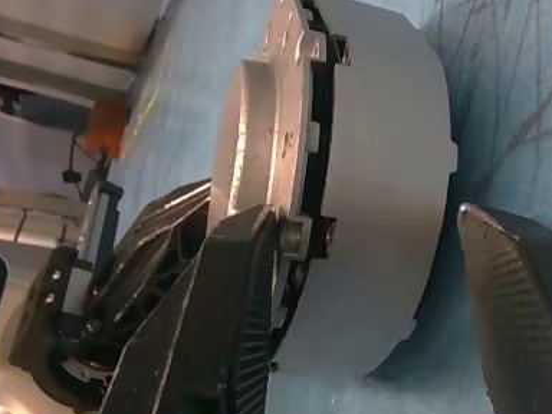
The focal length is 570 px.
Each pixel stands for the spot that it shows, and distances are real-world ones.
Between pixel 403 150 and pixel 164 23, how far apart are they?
2.690 ft

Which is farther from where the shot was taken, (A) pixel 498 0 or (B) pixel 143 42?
(B) pixel 143 42

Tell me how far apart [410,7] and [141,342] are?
5.30 inches

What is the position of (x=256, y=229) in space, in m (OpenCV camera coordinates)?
(-0.003, 0.003, 0.087)

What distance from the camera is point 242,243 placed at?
0.268 ft

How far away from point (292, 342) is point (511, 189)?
0.054 meters

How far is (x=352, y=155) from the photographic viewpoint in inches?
3.92

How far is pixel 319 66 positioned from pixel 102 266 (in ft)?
0.404

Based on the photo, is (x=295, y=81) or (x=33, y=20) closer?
(x=295, y=81)

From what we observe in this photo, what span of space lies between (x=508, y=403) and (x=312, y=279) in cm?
3.9

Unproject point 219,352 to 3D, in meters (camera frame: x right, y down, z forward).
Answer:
(-0.006, 0.016, 0.065)

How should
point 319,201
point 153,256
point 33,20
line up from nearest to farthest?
point 319,201
point 153,256
point 33,20

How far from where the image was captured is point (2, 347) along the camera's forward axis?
22.1cm

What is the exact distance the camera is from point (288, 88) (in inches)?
4.32

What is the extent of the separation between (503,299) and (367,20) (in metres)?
0.065

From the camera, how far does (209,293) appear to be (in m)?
0.073

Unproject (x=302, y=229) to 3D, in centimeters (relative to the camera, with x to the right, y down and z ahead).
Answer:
(0.5, 0.4, 10.0)

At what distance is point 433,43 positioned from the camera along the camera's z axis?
15.1 centimetres

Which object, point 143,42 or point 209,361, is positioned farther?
point 143,42

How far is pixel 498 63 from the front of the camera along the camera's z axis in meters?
0.124

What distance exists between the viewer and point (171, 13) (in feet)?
2.557

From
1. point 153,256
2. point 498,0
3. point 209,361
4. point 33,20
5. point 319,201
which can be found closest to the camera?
point 209,361

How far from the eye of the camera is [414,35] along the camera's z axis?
115 millimetres
